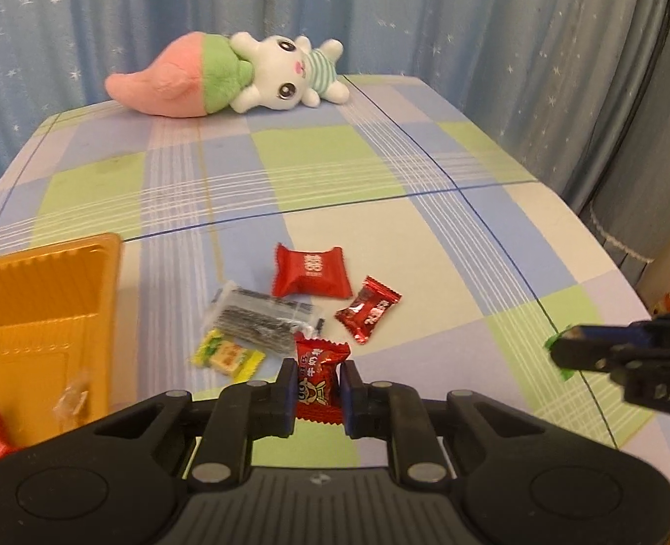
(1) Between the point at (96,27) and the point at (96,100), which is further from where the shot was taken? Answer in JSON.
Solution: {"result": "point at (96,100)"}
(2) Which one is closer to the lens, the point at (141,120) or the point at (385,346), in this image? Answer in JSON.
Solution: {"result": "point at (385,346)"}
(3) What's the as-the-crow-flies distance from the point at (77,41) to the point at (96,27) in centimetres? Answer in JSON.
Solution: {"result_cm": 4.7}
